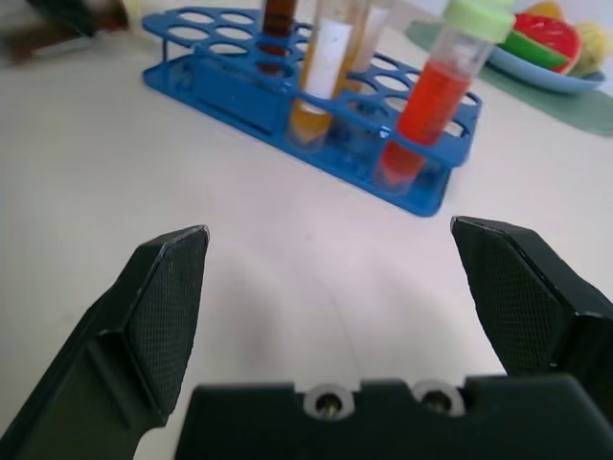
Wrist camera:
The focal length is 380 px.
Q1. Pixel (350, 229) or pixel (153, 417): which one is nearer the camera? Answer in a sentence.
A1. Pixel (153, 417) is closer to the camera.

Q2. If I drew a straight line from pixel (554, 307) to the rack at (225, 80), how long would it be, in centimeters? Tell me briefly.
A2. Just about 24.4 centimetres.

Q3. How much distance separates the camera from the rack at (225, 80), in centimeters? Answer in a sentence.
A3. The camera is 25.7 centimetres from the rack at (225, 80).

Q4. Tell me the distance from the camera to pixel (373, 325). Measure in centimeters. Answer in a sentence.
A4. Its depth is about 18.1 centimetres.

Q5. Pixel (152, 387) vs pixel (472, 42): is the first one farther from the camera? Yes or no?
A5. No

Q6. So how far away from us is pixel (554, 307) in this picture, in centimeters? Tell me briefly.
A6. Somewhere near 6.3 centimetres.

Q7. Taking 20 centimetres as the threshold, is pixel (285, 102) beyond it from the camera? Yes or no?
A7. Yes

